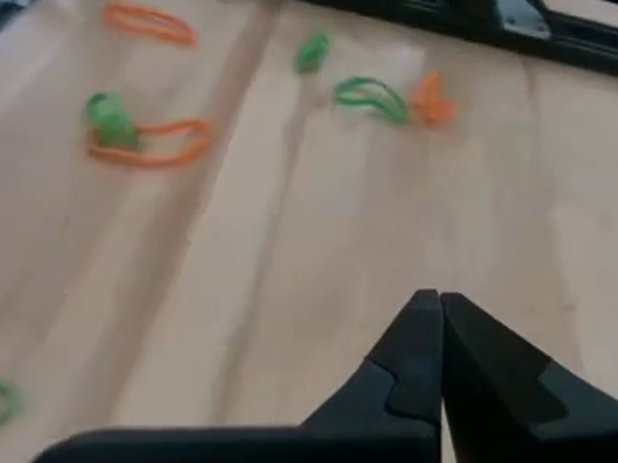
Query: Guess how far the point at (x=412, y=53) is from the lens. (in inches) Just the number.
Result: 18.8
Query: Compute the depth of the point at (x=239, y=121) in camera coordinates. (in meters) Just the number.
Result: 0.388
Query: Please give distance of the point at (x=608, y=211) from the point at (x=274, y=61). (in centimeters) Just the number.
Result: 28.8
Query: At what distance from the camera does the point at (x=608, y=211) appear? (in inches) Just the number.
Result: 14.7
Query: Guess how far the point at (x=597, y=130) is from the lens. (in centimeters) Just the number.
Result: 43.9
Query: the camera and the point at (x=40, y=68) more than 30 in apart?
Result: no
